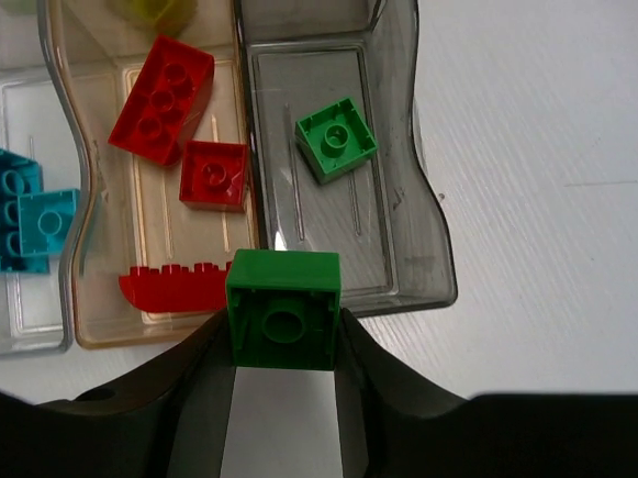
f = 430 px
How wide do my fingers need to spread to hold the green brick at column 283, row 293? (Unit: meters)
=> About 0.032 m across.
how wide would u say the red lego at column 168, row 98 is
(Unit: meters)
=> Best guess: 0.036 m.
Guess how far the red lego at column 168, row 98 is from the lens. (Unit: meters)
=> 0.222 m from the camera.
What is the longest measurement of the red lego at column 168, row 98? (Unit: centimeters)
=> 6.4 cm, roughly.
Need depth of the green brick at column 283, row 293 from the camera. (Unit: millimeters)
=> Roughly 129 mm from the viewpoint.
